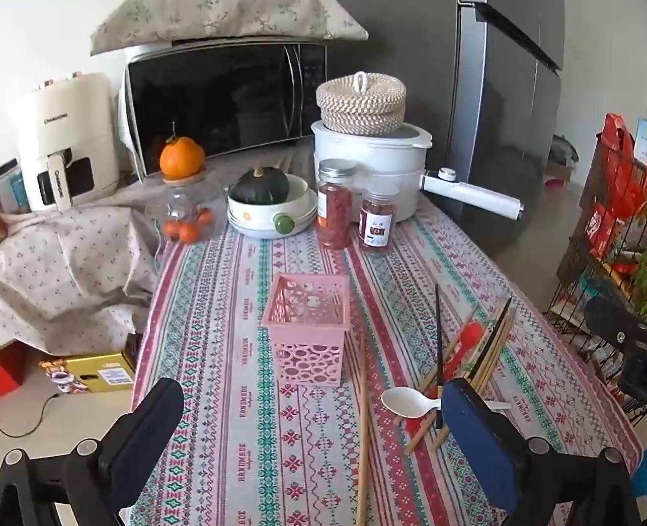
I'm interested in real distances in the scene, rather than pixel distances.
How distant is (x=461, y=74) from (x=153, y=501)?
90.0cm

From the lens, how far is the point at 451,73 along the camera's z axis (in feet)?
1.923

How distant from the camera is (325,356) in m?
0.293

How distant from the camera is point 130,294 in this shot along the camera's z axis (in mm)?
628

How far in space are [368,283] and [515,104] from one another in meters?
0.733

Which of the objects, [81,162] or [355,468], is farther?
[81,162]

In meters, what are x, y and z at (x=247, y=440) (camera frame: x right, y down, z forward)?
(-0.076, 0.175, 0.264)

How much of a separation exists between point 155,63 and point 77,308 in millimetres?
548

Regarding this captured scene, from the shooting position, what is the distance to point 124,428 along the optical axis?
0.064 m

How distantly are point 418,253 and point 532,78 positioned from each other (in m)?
0.790

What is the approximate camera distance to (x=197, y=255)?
20.57 inches

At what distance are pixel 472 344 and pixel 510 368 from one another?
65 mm

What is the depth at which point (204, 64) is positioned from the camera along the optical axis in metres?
0.494

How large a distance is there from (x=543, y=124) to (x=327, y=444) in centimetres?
131.5

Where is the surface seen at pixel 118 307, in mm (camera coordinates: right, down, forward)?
(-486, 96, 611)

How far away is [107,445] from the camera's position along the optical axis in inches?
2.20

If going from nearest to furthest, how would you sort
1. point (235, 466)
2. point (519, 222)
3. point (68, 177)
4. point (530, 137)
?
point (235, 466) → point (68, 177) → point (530, 137) → point (519, 222)

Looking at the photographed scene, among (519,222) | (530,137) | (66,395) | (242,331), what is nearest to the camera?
(242,331)

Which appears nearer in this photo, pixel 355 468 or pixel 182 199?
pixel 355 468

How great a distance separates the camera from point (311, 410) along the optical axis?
297 millimetres

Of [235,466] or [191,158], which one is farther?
[191,158]

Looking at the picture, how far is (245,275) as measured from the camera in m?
0.483

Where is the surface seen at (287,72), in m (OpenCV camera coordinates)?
(-0.079, -0.442, 0.612)
